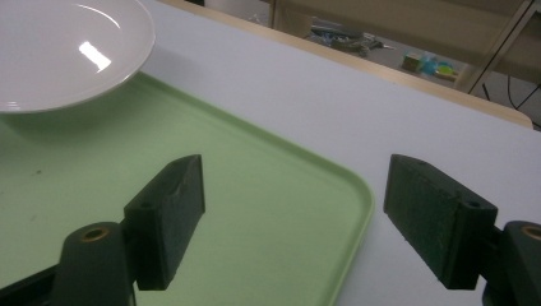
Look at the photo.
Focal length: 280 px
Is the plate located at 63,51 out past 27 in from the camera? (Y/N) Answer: N.
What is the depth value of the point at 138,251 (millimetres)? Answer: 66 mm.
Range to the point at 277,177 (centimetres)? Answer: 25.2 cm.
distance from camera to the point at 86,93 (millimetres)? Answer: 249 mm.
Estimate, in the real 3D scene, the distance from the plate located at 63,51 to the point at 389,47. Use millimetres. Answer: 1694 mm.
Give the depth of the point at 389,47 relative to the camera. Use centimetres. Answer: 161.4 cm.
